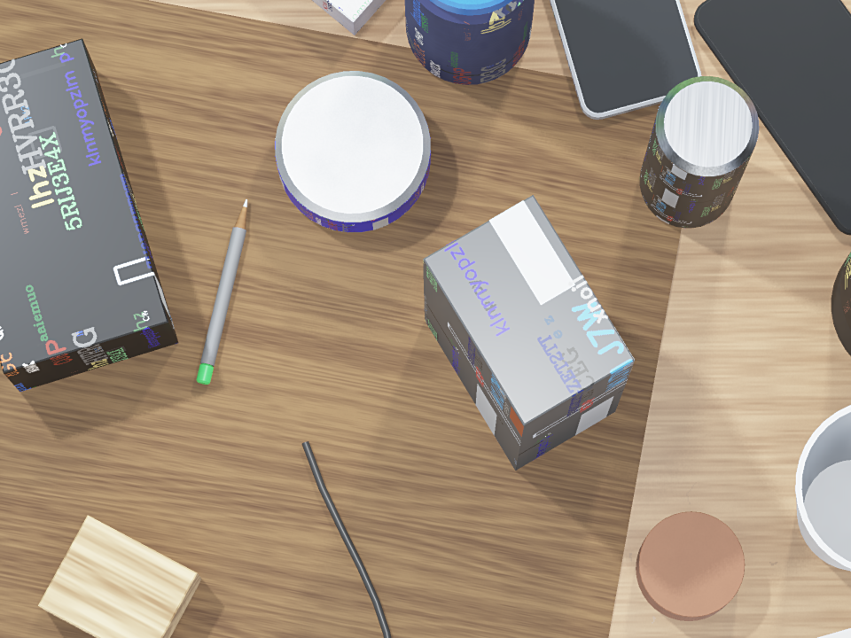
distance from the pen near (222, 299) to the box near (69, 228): 0.10 metres
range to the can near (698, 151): 1.53 metres
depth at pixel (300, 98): 1.64 metres
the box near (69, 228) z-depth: 1.60 metres
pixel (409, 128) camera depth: 1.64 metres
